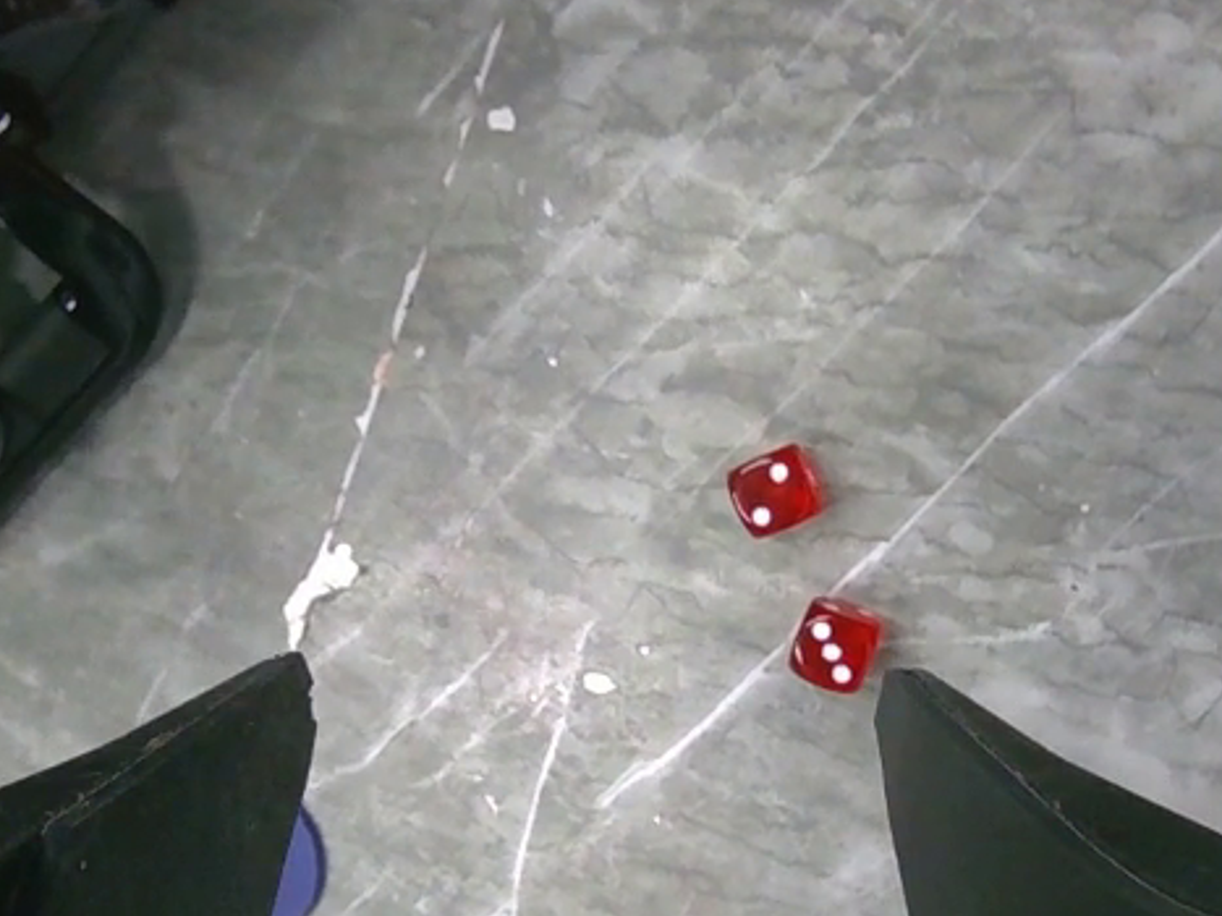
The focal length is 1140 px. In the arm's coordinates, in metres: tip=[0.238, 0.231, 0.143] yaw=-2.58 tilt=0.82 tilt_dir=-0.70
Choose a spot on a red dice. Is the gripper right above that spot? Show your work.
Red dice: at (778, 495)
Where the gripper would land: (778, 568)
Gap right in the picture ~ 0.002 m
Gap up in the picture ~ 0.018 m
Picture right, in the arm's axes = (cos(yaw), sin(yaw)) = (cos(-2.58), sin(-2.58)) = (-0.846, -0.533)
Picture up, in the arm's axes = (-sin(yaw), cos(yaw)) = (0.533, -0.846)
Move = gap right * picture right + gap up * picture up = 0.002 * (-0.846, -0.533) + 0.018 * (0.533, -0.846) = (0.008, -0.016) m
New position = tip + move = (0.238, 0.231) + (0.008, -0.016) = (0.246, 0.215) m
Length of the move = sqrt(0.008**2 + (-0.016)**2) = 0.018 m
Lined up (within 0.02 m)? 0.018 < 0.02, so yes
